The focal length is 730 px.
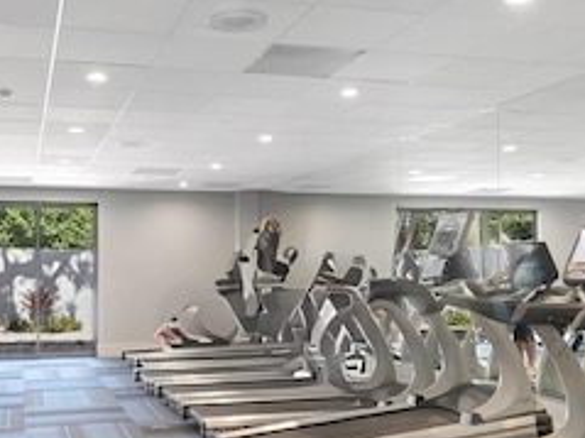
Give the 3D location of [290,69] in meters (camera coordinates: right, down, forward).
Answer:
(-0.04, -0.99, 5.06)

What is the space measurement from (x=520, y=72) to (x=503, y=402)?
224 centimetres

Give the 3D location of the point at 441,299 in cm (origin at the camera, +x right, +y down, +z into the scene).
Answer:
(100, 57, 519)

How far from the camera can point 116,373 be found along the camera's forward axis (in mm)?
9188

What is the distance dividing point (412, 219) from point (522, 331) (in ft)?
12.8

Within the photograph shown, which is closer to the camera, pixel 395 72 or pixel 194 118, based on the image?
pixel 395 72

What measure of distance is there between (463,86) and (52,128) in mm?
3543

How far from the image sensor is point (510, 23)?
4309 millimetres

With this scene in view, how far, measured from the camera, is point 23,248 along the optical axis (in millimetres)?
10784

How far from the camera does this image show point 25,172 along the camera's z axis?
361 inches

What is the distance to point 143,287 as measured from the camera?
36.8 ft

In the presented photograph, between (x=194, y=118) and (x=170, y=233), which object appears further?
(x=170, y=233)

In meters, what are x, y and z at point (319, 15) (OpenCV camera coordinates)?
(0.12, -1.08, 4.07)

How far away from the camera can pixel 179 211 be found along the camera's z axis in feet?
37.7

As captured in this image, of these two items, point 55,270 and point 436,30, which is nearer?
point 436,30

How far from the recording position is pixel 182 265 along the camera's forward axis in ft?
37.6

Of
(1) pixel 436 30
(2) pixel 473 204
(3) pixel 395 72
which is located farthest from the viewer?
(2) pixel 473 204

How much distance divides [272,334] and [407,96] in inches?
202

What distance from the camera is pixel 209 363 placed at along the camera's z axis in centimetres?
839

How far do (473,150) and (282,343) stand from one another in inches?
155

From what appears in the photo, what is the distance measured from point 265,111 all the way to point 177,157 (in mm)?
2402

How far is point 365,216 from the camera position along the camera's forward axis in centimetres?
1015

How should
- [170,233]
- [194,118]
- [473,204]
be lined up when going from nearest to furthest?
[194,118], [473,204], [170,233]
